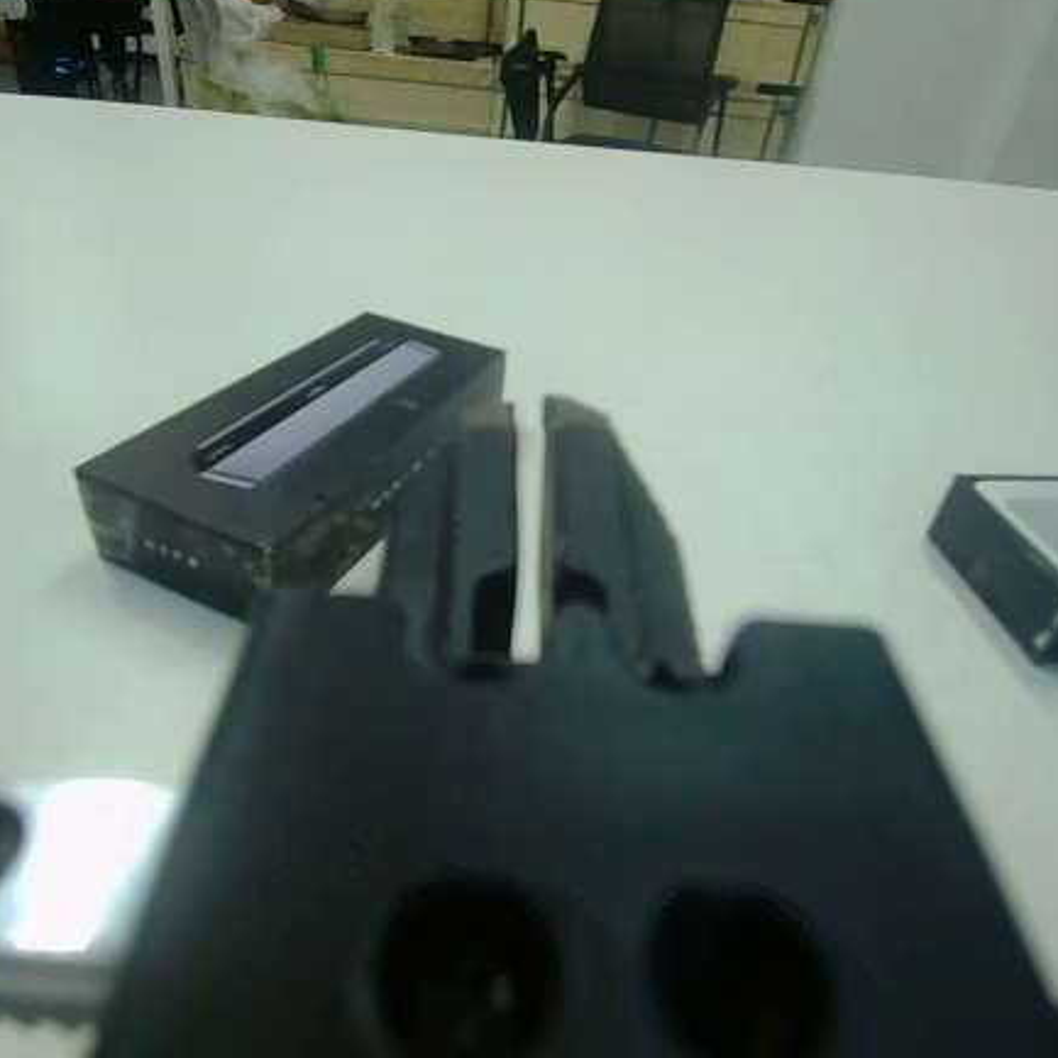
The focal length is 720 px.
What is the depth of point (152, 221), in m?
0.383
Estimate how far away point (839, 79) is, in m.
2.485
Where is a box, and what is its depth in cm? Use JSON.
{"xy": [267, 485], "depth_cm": 16.7}
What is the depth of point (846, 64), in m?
2.458
